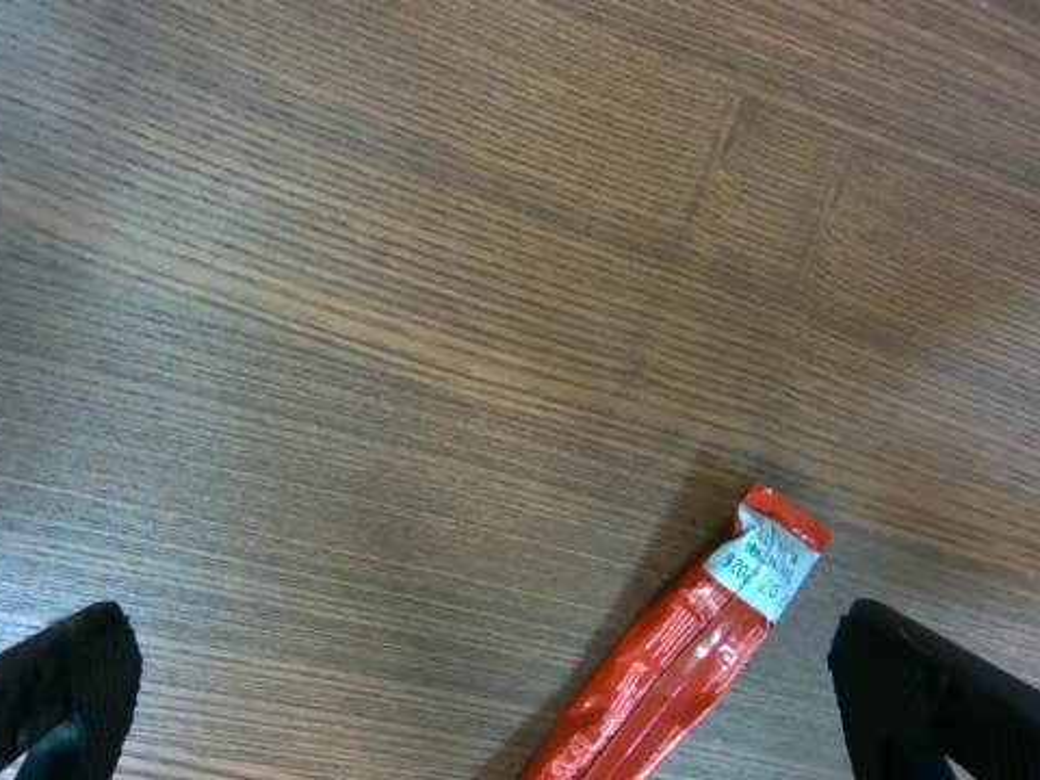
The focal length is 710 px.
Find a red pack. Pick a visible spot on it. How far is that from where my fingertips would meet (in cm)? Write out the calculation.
Where the fingertips would meet: at (484, 640), depth: about 9.5 cm
Red pack: at (664, 681), depth: about 19.8 cm
Ahead = object depth - fingertip depth = 19.8 - 9.5 = 10.3 cm
Right of the fingertips: about 5.0 cm
Down from the fingertips: about 4.8 cm
Straight-line distance = sqrt(ahead^2 + right^2 + down^2) = sqrt(10.3^2 + 5.0^2 + 4.8^2) = 12.4 cm
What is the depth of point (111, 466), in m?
0.18
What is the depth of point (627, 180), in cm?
19.0
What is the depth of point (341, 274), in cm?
18.1
